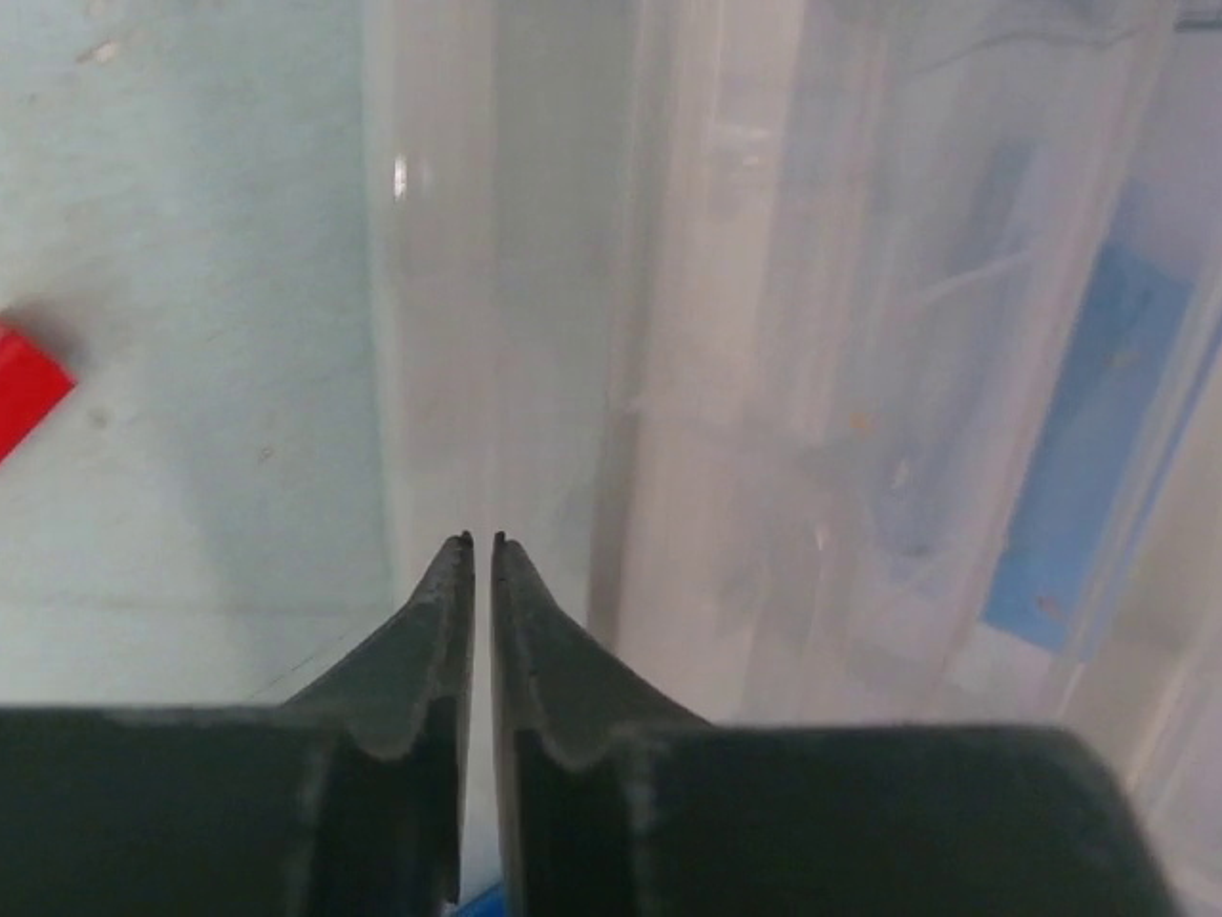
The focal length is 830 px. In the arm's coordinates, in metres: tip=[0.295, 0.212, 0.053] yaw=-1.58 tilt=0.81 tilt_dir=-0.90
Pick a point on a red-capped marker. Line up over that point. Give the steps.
Red-capped marker: pixel (2, 383)
Spot straight below the gripper: (351, 469)
Gap right in the picture ≈ -0.064 m
Gap up in the picture ≈ 0.036 m
Picture right, in the arm's axes = (cos(yaw), sin(yaw)) = (cos(-1.58), sin(-1.58)) = (-0.009, -1.000)
Picture up, in the arm's axes = (-sin(yaw), cos(yaw)) = (1.000, -0.009)
Move = gap right · picture right + gap up · picture up = -0.064 · (-0.009, -1.000) + 0.036 · (1.000, -0.009) = (0.037, 0.064) m
Target = tip + move = (0.295, 0.212) + (0.037, 0.064) = (0.332, 0.276) m
Length of the move = √(0.037² + 0.064²) = 0.074 m
Lined up before the move (within 0.02 m)? 0.074 ≥ 0.02, so no
